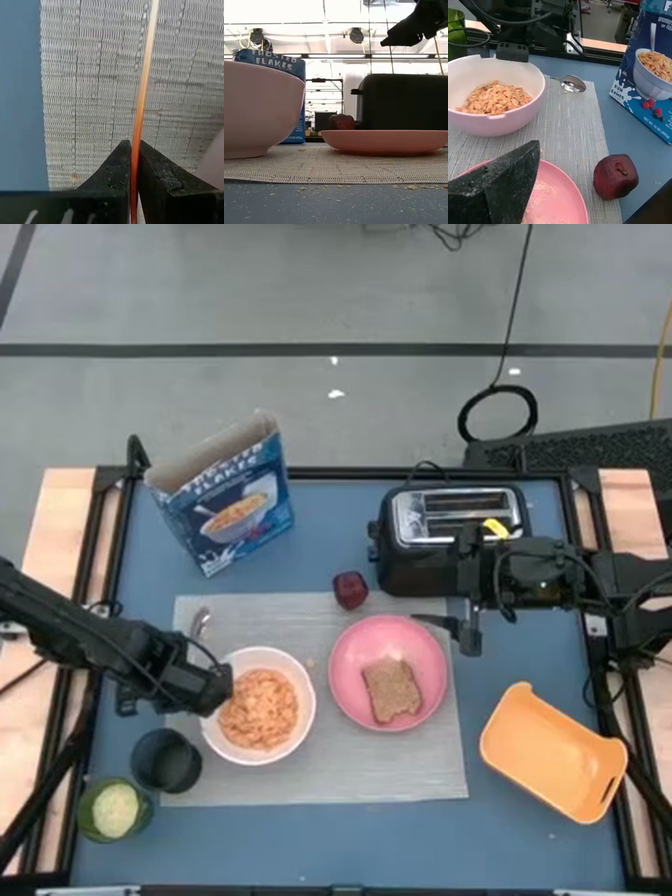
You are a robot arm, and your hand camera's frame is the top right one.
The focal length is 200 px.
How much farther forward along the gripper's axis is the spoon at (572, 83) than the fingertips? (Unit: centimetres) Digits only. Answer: 42.2
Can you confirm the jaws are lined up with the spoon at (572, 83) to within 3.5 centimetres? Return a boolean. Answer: False
